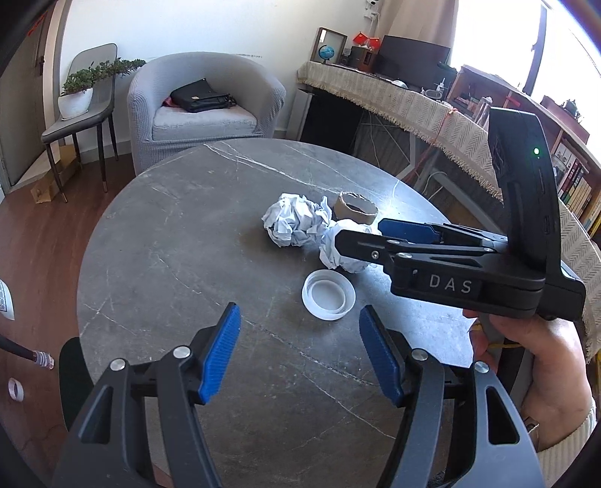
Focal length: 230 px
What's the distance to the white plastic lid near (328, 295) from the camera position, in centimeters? 17.5 cm, roughly.
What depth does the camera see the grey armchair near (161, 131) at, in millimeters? The depth is 735 mm.
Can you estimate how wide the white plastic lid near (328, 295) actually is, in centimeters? Maybe 4.1 cm.
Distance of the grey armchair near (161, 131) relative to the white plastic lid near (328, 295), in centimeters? Around 96.1 cm.
